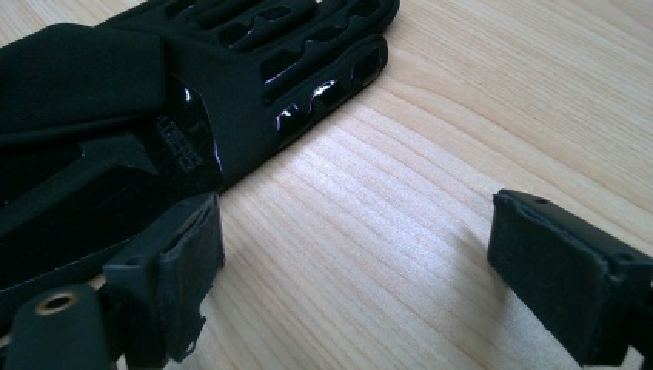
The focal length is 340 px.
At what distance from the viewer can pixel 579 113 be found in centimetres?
13.2

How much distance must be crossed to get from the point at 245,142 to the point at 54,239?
0.07 metres

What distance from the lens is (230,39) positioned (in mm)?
134

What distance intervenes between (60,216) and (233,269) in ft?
0.18

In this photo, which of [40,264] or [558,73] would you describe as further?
[558,73]

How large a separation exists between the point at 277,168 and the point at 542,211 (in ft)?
0.26

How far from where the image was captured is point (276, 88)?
0.12 meters

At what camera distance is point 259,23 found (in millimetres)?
137

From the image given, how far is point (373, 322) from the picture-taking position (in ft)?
0.31

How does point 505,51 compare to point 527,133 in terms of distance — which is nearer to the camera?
point 527,133

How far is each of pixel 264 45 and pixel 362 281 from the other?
99mm

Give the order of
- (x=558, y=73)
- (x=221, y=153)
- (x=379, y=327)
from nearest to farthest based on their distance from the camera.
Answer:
(x=379, y=327) < (x=221, y=153) < (x=558, y=73)

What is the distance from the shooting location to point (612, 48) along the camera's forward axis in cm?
15.0

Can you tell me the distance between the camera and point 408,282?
0.10 metres

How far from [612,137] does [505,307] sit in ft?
0.27

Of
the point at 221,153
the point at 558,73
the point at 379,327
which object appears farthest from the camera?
the point at 558,73

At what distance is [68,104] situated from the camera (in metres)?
0.11

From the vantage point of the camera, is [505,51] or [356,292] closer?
[356,292]

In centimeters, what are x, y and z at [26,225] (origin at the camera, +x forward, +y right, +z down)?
(9.9, -8.9, 1.2)

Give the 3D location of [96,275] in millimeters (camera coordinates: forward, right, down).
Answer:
(103, -71, 28)

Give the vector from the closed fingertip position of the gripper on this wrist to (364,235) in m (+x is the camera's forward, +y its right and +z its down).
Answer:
(-0.004, 0.004, 0.010)

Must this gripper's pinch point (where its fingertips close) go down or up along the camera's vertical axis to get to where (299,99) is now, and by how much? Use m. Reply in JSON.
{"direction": "up", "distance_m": 0.038}

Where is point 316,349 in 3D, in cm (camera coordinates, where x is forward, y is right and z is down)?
(9.3, -0.3, 4.6)

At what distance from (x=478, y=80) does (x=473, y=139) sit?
0.03m

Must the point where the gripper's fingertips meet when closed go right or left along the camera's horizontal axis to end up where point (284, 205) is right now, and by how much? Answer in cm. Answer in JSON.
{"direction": "left", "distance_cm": 2.3}

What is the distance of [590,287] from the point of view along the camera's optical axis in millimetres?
59

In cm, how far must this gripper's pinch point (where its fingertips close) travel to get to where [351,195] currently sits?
0.4
